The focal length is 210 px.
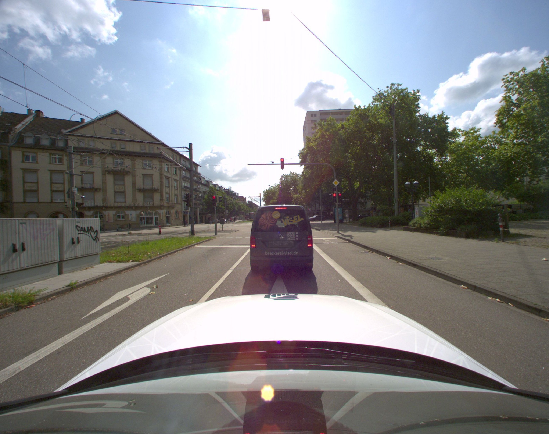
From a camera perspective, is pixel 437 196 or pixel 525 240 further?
pixel 437 196

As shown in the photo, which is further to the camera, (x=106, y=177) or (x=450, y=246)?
(x=106, y=177)

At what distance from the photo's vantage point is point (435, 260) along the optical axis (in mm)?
6078

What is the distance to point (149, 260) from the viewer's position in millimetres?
6937

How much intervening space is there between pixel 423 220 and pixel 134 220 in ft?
163

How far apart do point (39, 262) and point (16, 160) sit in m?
52.8

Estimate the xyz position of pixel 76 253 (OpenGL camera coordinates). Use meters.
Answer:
(-5.54, -1.01, -5.64)

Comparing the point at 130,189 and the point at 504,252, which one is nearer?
the point at 504,252

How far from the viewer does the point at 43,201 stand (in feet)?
123

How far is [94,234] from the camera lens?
623cm

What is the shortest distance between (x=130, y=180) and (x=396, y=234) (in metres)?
49.7

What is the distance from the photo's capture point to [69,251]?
5.44 metres

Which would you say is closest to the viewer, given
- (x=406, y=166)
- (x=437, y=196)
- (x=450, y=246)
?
(x=450, y=246)

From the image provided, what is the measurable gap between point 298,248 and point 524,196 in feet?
97.2

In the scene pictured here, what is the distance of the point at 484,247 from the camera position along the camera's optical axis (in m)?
7.29

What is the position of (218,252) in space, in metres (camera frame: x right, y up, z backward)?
(-2.50, -1.52, -8.61)

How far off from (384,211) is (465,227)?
9628 millimetres

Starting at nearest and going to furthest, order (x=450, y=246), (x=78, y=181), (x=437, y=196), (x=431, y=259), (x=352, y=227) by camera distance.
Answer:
(x=431, y=259)
(x=450, y=246)
(x=437, y=196)
(x=352, y=227)
(x=78, y=181)

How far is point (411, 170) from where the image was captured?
31.8 m

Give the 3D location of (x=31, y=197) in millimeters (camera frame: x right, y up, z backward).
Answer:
(-44569, 3222, -37125)

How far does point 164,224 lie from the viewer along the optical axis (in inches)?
1801

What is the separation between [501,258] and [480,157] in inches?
2290

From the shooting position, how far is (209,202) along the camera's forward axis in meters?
75.2
